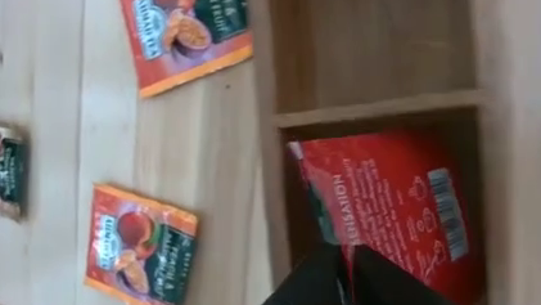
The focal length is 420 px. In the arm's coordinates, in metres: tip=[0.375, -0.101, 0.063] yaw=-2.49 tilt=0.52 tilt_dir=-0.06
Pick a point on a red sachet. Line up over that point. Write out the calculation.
Red sachet: pixel (393, 228)
Going straight down, the gripper lands at: (393, 226)
Offset right in the image ≈ 0.011 m
Offset up in the image ≈ 0.006 m
Image right, in the arm's axes = (cos(yaw), sin(yaw)) = (cos(-2.49), sin(-2.49)) = (-0.795, -0.606)
Image up, in the arm's axes = (-sin(yaw), cos(yaw)) = (0.606, -0.795)
Move = offset right × image right + offset up × image up = 0.011 × (-0.795, -0.606) + 0.006 × (0.606, -0.795) = (-0.005, -0.011) m
Goal = tip + move = (0.375, -0.101) + (-0.005, -0.011) = (0.370, -0.112) m
Distance to move = √((-0.005)² + (-0.011)²) = 0.012 m
Lined up already (within 0.02 m)? 0.012 < 0.02, so yes
